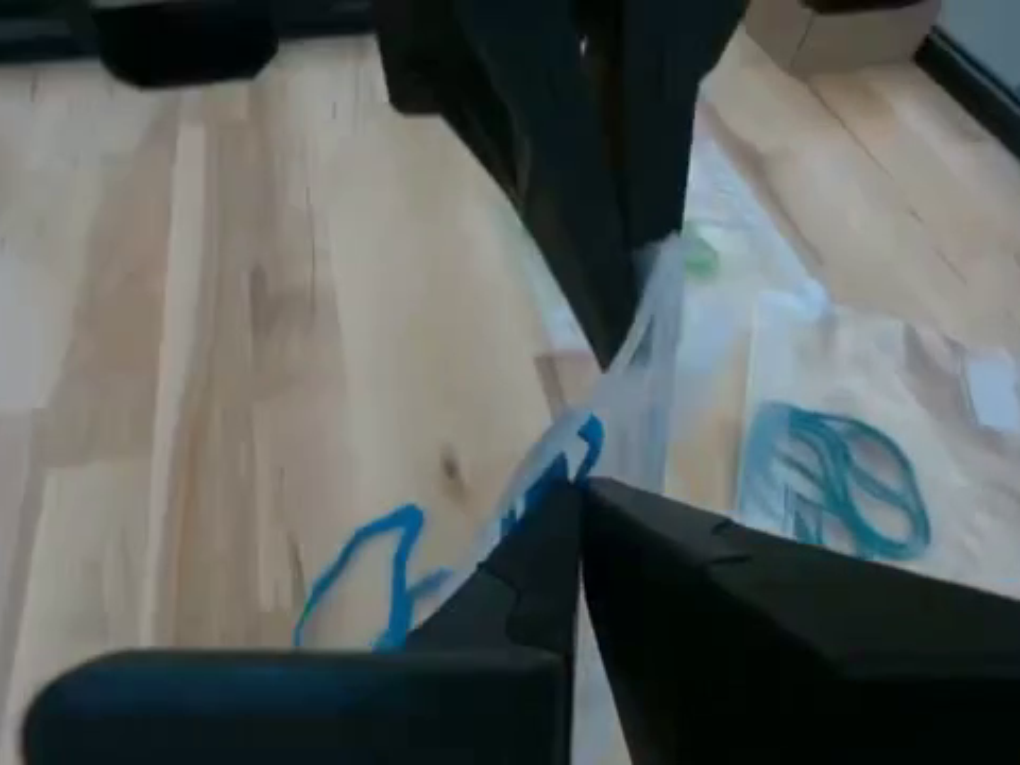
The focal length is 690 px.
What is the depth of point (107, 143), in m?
0.430
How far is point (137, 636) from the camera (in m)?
0.255
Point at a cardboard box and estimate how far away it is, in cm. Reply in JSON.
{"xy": [831, 39], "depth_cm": 49.1}
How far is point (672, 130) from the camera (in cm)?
10.7
